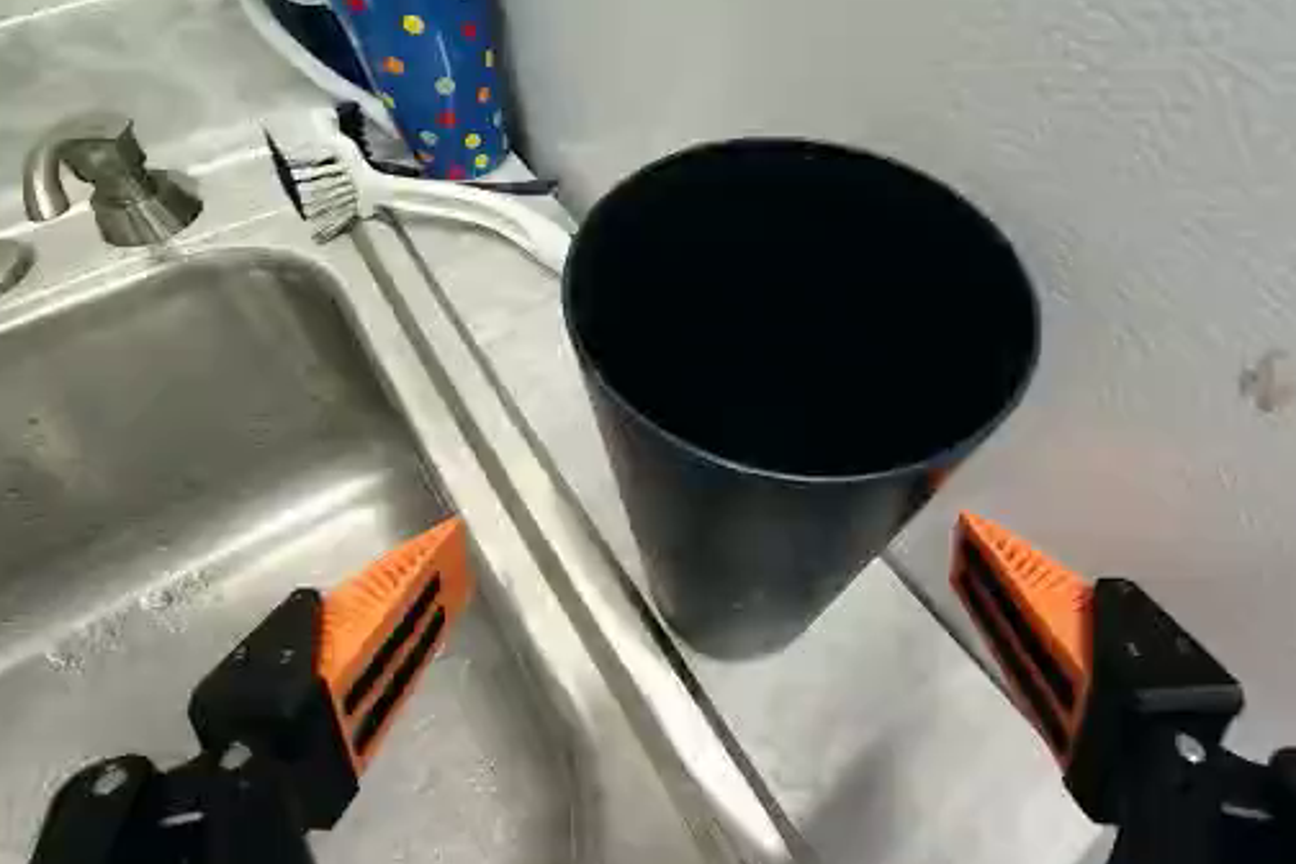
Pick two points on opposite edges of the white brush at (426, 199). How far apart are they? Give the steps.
Real size ≈ 13.5 cm
Edge pixels: (283, 179), (540, 215)
Size in pixels = sqrt((540 - 283)^2 + (215 - 179)^2) = 260 px
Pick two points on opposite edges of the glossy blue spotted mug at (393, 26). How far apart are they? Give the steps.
Real size ≈ 12.5 cm
Edge pixels: (273, 46), (494, 11)
Size in pixels = sqrt((494 - 273)^2 + (46 - 11)^2) = 224 px
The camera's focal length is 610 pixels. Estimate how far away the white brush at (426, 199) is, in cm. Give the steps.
Depth = focal length * real size / size in pixels = 610 * 13.5 / 260 = 31.7 cm
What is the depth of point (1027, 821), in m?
0.20
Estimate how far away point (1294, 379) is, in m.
0.11
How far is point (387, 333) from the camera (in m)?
0.32
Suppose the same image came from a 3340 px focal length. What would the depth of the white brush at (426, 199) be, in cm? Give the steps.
Depth = focal length * real size / size in pixels = 3340 * 13.5 / 260 = 173.4 cm
